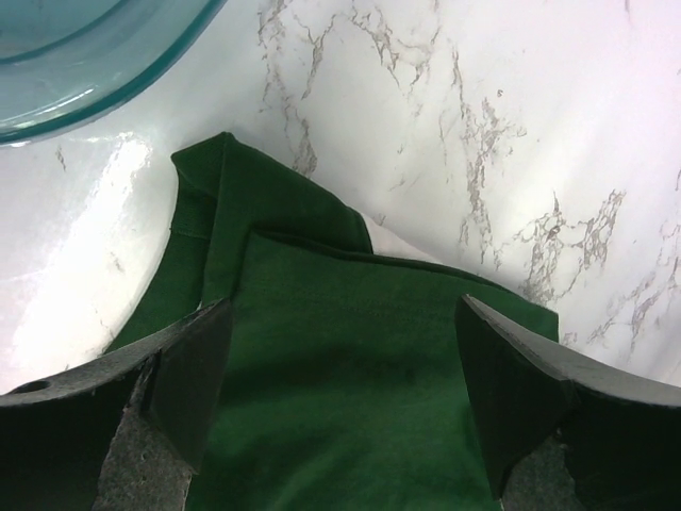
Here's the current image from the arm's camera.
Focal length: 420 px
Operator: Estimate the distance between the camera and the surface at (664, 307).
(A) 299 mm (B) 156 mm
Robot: A
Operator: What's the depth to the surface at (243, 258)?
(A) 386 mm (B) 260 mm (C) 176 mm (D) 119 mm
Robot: C
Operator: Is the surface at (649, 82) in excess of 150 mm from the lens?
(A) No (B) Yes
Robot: B
